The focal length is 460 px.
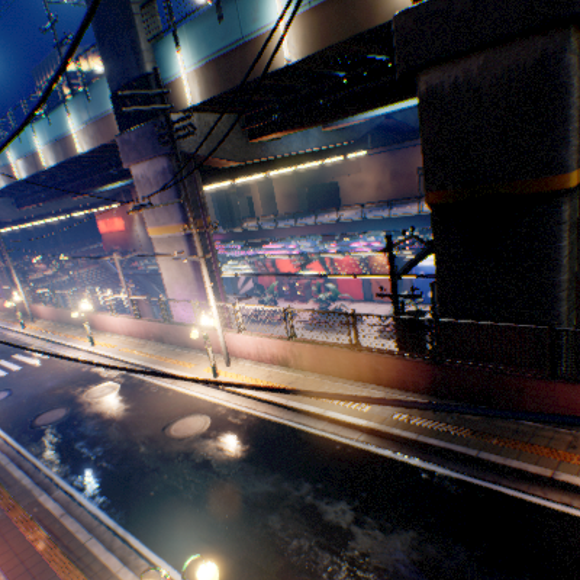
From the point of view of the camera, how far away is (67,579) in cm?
801

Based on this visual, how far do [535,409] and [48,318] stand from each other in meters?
29.8

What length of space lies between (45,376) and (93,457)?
9.56 meters

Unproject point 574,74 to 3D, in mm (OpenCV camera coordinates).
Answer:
(5710, -4263, 10428)

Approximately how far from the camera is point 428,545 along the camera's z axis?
25.9 feet

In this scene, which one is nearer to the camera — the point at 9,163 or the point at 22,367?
the point at 22,367

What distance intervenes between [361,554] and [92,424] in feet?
34.5

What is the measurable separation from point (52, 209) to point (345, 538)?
46.4m

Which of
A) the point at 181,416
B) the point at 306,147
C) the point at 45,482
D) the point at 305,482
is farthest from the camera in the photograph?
the point at 306,147

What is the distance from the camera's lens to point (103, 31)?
19.6 m

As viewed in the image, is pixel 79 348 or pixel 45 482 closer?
pixel 45 482

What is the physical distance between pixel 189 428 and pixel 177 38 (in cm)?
1406

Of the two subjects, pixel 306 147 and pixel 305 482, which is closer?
pixel 305 482

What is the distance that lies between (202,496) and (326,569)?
144 inches

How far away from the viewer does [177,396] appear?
15742mm

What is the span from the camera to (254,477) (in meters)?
10.6

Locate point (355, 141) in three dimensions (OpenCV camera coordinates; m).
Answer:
(3.63, -8.27, 27.97)

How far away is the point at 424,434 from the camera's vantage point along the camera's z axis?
1087cm

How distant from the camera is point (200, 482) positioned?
1071 centimetres

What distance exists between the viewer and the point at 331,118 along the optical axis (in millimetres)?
18823

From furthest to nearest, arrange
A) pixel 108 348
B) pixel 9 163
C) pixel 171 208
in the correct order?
pixel 9 163
pixel 108 348
pixel 171 208

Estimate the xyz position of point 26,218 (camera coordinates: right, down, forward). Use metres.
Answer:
(-25.50, -6.77, 44.09)

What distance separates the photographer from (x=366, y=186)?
206ft
